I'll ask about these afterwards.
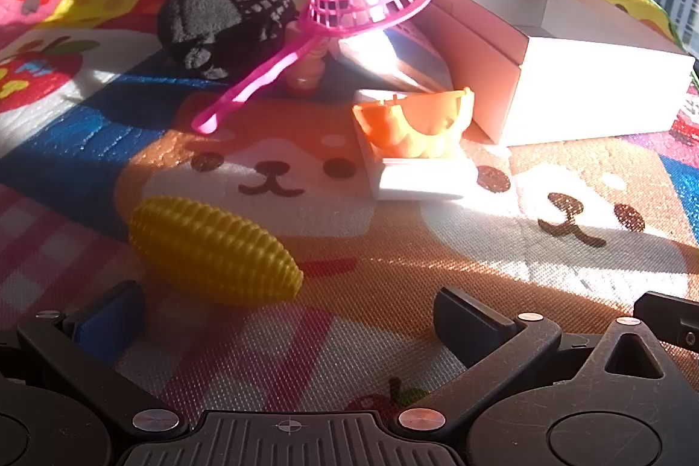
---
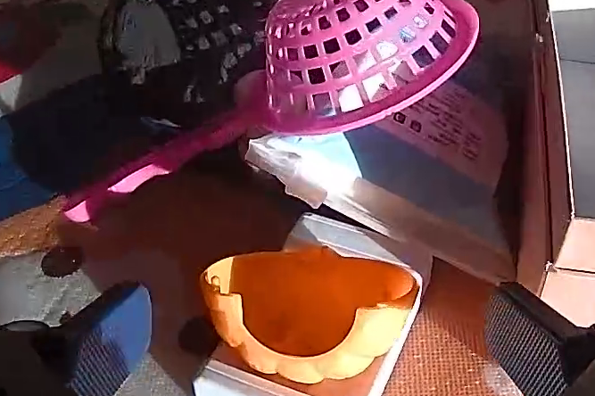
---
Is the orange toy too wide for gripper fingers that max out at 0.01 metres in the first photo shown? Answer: yes
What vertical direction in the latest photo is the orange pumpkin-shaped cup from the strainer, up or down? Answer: down
